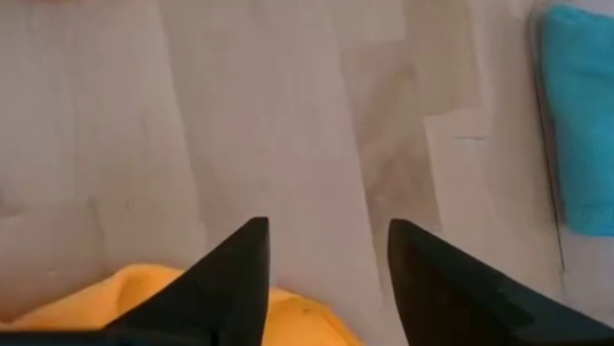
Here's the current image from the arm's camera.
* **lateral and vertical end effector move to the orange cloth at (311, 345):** 0.3 cm to the left and 12.0 cm down
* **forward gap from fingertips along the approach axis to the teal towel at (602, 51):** 19.1 cm
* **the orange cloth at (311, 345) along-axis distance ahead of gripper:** 9.2 cm
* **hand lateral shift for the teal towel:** 18.6 cm to the right
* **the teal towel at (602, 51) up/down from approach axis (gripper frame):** 2.6 cm up
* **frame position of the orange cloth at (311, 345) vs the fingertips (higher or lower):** lower
